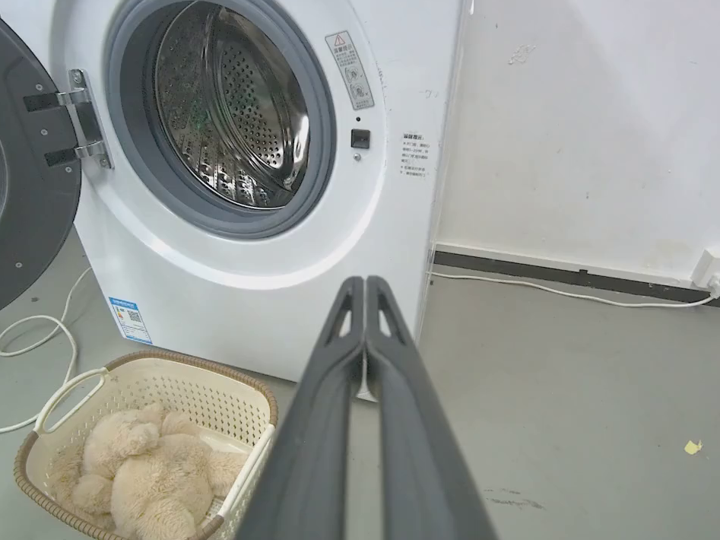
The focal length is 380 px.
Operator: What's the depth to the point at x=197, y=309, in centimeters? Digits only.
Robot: 65.9
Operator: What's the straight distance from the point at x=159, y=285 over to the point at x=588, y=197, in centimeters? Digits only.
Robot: 95.1
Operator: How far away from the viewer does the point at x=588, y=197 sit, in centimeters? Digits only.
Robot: 88.5
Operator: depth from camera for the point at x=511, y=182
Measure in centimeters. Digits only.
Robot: 91.5
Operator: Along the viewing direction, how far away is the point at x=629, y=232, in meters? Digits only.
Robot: 0.902
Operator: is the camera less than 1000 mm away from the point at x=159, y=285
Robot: Yes.
